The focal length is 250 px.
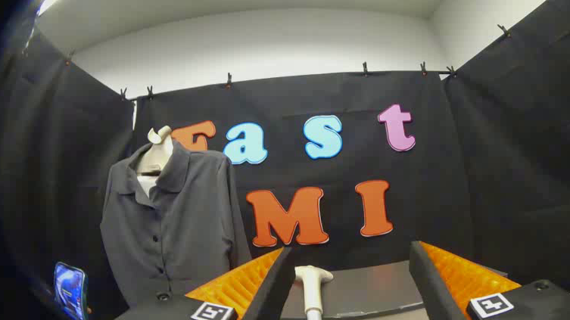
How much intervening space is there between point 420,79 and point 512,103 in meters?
0.692

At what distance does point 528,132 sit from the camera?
2.457 ft

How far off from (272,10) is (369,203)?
278.5 cm

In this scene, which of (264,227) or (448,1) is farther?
(448,1)

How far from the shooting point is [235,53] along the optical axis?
237.3 cm

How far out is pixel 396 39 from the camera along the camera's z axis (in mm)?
2320

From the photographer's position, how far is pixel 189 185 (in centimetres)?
60.7

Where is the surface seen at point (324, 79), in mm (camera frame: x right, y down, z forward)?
(230, -581, 1479)

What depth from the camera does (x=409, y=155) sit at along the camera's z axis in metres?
1.277

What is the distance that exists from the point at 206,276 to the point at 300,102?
119.4 centimetres

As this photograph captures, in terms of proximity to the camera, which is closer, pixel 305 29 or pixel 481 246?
pixel 481 246

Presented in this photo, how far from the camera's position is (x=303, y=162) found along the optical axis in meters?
1.312

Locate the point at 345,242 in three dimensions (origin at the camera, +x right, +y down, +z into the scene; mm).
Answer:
(292, 497, 1199)

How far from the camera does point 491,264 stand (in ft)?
3.009

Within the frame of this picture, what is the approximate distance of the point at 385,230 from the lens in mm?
1192

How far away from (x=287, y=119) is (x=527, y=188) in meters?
1.366

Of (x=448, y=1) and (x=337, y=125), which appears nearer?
(x=337, y=125)
